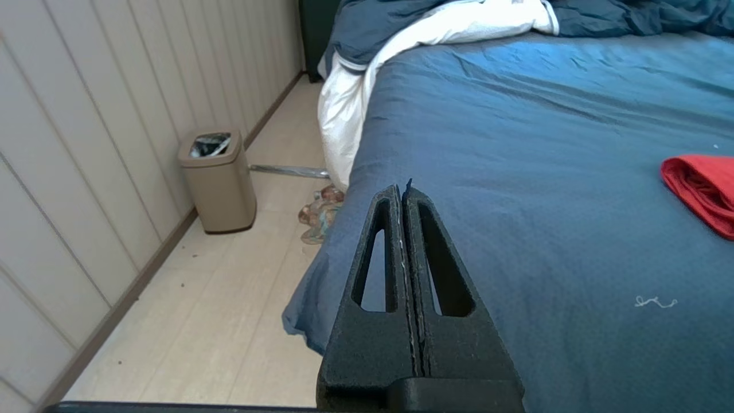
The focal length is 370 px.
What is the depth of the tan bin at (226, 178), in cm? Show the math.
Actual span ≈ 17.4 cm
Endpoints: (190, 188), (249, 173)
Apparent span = √((249 − 190)² + (188 − 173)²) = 61 px
Distance from the camera = focal length × actual span / apparent span = 370 × 17.4 / 61 = 105.5 cm
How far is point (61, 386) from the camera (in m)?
0.821
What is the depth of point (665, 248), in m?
0.389
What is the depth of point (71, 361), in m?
0.842
